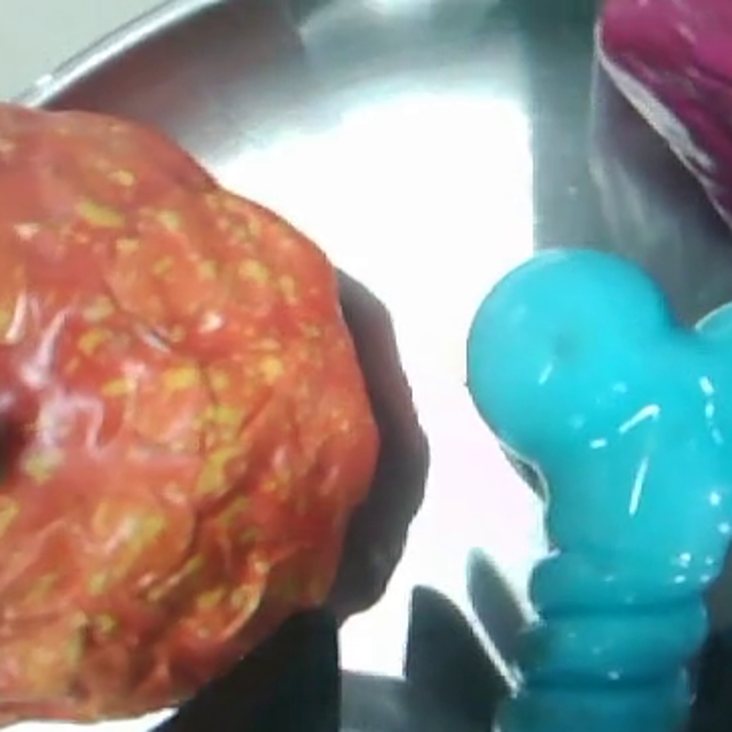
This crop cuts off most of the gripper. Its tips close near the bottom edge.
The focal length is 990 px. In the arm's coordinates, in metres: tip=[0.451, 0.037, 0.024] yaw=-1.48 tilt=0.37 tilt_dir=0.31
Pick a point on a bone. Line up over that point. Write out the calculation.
Bone: pixel (614, 682)
Going straight down, the gripper lands at: (514, 703)
Gap right in the picture ≈ 0.012 m
Gap up in the picture ≈ 0.004 m
Picture right, in the arm's axes = (cos(yaw), sin(yaw)) = (cos(-1.48), sin(-1.48)) = (0.091, -0.996)
Picture up, in the arm's axes = (-sin(yaw), cos(yaw)) = (0.996, 0.091)
Move = gap right · picture right + gap up · picture up = 0.012 · (0.091, -0.996) + 0.004 · (0.996, 0.091) = (0.005, -0.012) m
Target = tip + move = (0.451, 0.037) + (0.005, -0.012) = (0.456, 0.025) m
Length of the move = √(0.005² + (-0.012)²) = 0.013 m
Already lined up (within 0.02 m)? 0.013 < 0.02, so yes
